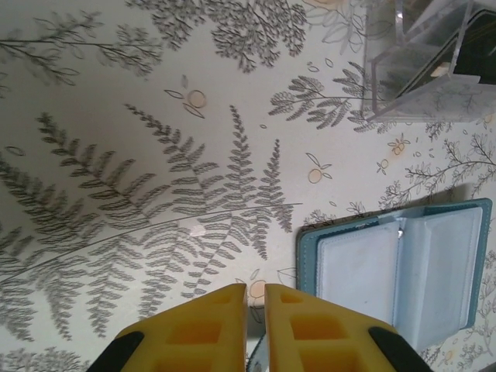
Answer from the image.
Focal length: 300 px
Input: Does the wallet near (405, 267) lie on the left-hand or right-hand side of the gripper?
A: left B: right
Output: B
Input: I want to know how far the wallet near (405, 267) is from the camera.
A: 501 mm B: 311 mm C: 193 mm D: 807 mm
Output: C
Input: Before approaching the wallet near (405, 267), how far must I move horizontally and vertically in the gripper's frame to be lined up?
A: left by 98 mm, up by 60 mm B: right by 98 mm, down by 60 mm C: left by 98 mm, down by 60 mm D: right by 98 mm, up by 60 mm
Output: B
